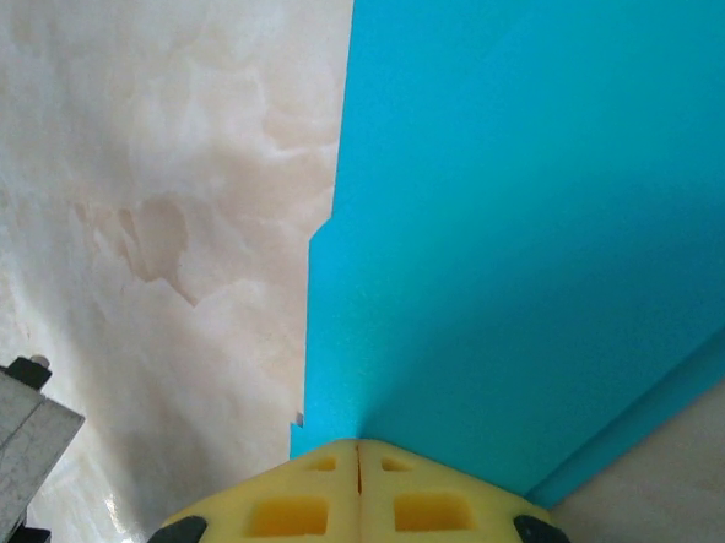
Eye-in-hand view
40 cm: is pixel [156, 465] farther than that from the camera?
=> No
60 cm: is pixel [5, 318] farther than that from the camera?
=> No
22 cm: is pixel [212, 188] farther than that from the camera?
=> No
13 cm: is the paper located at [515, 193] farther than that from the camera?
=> No
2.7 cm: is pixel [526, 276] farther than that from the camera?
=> Yes
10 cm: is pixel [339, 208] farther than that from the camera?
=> No
